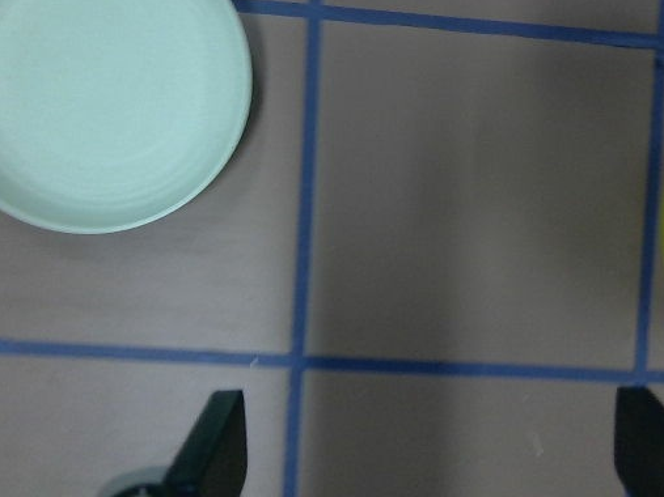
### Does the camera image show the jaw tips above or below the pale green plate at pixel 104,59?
below

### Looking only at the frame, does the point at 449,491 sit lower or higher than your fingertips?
lower

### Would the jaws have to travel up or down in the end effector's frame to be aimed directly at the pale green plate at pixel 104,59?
up

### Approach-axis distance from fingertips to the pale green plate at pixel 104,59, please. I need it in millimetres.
254 millimetres

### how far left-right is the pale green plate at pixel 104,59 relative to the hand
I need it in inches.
7.7 inches left

